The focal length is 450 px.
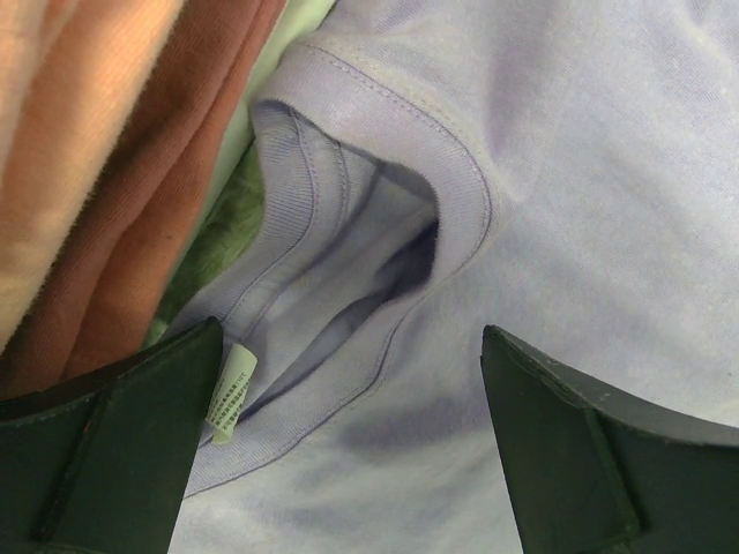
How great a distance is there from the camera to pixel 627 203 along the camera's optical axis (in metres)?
0.163

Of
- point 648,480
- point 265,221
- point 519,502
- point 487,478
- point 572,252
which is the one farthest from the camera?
point 487,478

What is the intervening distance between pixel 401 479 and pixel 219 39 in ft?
0.540

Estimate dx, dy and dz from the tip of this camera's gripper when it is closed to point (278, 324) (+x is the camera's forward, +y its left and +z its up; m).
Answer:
(0.012, 0.026, 0.002)

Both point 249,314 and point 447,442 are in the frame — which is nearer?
point 249,314

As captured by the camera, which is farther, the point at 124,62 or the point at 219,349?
the point at 219,349

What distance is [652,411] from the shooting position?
7.9 cm

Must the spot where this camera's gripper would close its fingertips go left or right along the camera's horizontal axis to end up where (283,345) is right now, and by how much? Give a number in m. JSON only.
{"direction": "left", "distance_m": 0.025}

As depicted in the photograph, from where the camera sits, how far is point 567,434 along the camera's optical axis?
8.4 cm

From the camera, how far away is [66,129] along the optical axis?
6.2 centimetres

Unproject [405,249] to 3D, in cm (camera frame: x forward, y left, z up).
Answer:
(15.6, -1.3, 1.0)

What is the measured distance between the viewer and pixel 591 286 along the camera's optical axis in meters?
0.169

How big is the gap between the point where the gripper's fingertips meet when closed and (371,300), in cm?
1.8

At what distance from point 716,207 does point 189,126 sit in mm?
182

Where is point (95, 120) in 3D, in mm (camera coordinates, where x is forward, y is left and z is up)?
(65, 39, 23)

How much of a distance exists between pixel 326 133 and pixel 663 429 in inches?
4.46

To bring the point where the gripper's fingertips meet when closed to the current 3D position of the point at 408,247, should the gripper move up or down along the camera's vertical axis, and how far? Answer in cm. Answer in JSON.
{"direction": "up", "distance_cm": 2.9}

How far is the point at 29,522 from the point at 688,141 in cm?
20.8

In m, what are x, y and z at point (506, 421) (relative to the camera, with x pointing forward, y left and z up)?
(0.122, -0.037, -0.038)

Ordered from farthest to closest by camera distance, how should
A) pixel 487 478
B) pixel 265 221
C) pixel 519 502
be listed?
pixel 487 478, pixel 265 221, pixel 519 502

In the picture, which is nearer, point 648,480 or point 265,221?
point 648,480

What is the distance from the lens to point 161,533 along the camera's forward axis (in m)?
0.108

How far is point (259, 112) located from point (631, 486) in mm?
126

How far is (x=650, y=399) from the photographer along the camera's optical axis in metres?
0.184

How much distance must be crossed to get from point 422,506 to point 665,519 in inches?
5.61

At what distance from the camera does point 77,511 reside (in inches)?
3.04

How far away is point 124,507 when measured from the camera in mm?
91
